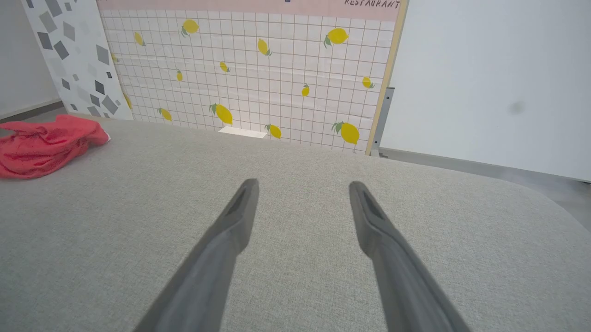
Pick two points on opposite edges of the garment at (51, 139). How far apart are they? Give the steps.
Physical size ≈ 8.4 cm
Endpoints: (49, 121), (56, 170)
Apparent size = √((56 − 49)² + (170 − 121)²) = 49 px
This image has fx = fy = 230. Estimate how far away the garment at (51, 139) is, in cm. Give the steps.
Distance from the camera = focal length × physical size ÷ apparent size = 230 × 8.4 ÷ 49 = 39.4 cm
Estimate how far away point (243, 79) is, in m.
0.974
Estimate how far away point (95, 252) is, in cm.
25.1
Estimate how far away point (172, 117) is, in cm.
118.4
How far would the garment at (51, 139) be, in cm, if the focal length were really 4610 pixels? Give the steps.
Distance from the camera = focal length × physical size ÷ apparent size = 4610 × 8.4 ÷ 49 = 790.3 cm
